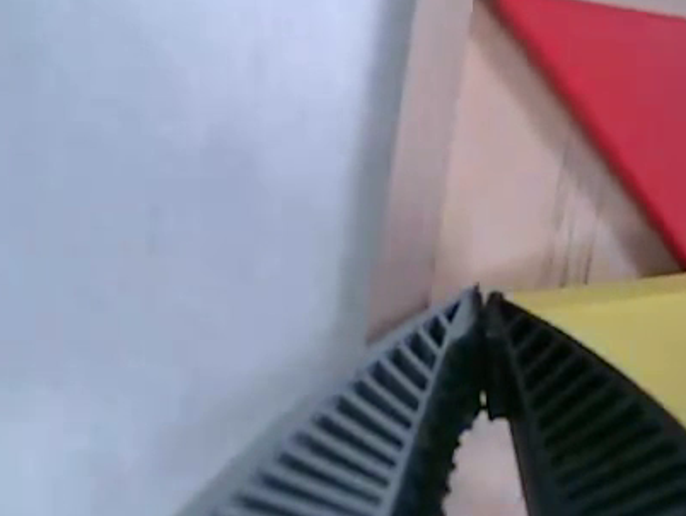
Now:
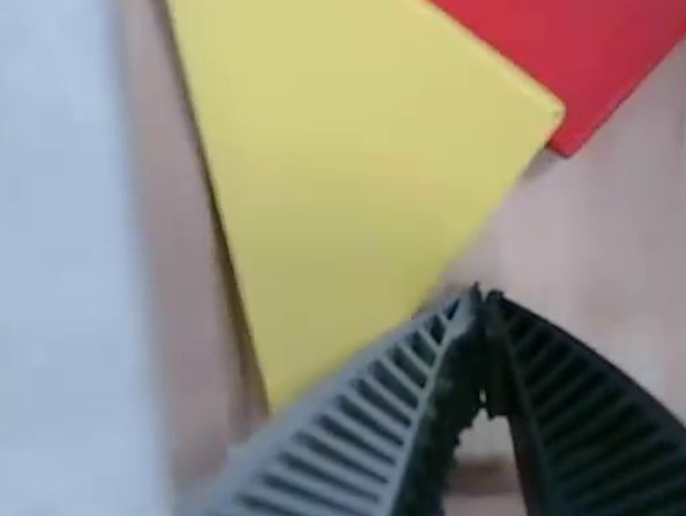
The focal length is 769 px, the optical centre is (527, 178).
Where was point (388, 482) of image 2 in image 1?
on the gripper
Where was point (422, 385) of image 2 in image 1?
on the gripper
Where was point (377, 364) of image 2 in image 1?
on the gripper
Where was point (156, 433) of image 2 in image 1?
hidden
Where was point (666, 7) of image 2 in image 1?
out of view
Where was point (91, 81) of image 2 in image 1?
[342, 175]
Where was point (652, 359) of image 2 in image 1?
out of view
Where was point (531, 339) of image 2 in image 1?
on the gripper
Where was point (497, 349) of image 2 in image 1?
on the gripper
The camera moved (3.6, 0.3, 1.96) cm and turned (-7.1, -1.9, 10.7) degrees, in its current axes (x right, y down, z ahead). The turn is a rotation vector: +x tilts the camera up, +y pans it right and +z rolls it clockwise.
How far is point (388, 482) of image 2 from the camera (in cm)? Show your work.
Same point in image 1: it moves with the camera, so can't triangulate
Estimated depth: about 8.8 cm
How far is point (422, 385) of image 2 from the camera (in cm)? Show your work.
Same point in image 1: it moves with the camera, so can't triangulate
Estimated depth: about 10.6 cm
